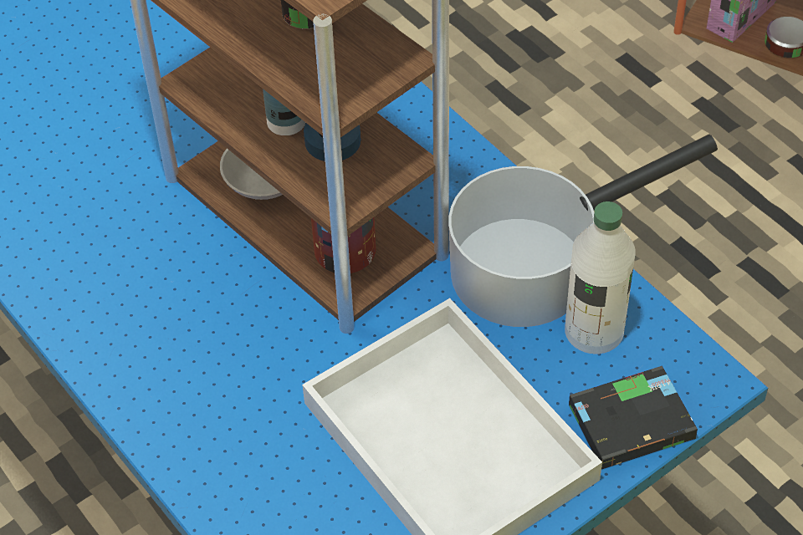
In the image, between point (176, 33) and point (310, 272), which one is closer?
point (310, 272)

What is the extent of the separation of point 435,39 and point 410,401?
0.419 m

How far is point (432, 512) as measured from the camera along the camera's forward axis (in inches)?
70.10

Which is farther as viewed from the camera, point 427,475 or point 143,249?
point 143,249

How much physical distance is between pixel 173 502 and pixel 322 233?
0.356 metres

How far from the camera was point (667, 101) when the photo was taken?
310.0cm

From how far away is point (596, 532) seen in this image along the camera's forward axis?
8.326 feet

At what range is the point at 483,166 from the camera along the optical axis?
2092 millimetres

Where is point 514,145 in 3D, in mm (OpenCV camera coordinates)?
(207, -224, 3039)

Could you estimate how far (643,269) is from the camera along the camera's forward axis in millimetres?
2854

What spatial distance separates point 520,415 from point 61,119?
29.32 inches

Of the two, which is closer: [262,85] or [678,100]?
[262,85]

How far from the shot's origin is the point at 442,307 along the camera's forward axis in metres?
1.909

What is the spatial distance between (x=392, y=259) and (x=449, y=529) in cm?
36.9

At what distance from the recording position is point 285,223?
2026 millimetres

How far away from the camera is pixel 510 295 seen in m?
1.887

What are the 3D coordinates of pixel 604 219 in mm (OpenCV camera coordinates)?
(215, -51, 1757)
